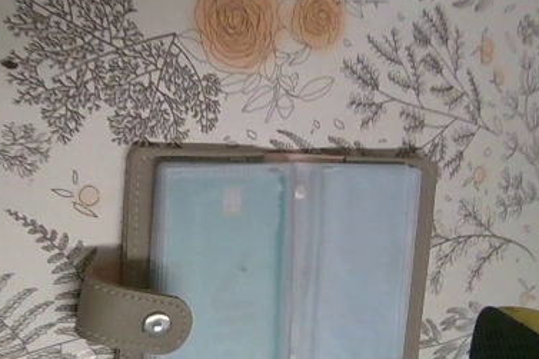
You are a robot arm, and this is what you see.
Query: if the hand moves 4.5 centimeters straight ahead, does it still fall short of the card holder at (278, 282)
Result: Yes.
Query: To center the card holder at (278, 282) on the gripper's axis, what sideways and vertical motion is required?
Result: Right 3.4 centimeters, down 8.3 centimeters.
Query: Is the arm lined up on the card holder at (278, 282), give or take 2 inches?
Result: No.
